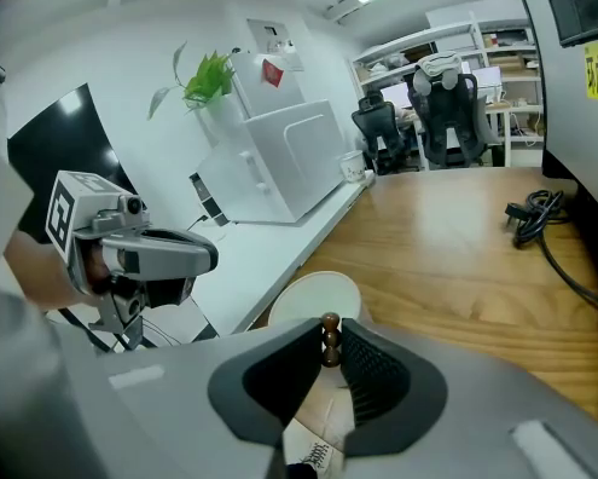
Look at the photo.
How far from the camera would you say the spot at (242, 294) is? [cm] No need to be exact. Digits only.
33

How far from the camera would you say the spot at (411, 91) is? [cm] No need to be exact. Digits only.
93

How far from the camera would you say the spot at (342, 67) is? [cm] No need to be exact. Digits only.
197

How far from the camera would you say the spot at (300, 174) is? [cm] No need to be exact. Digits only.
42

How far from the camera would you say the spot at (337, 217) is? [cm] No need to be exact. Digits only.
42

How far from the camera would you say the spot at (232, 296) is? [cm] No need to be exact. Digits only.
34

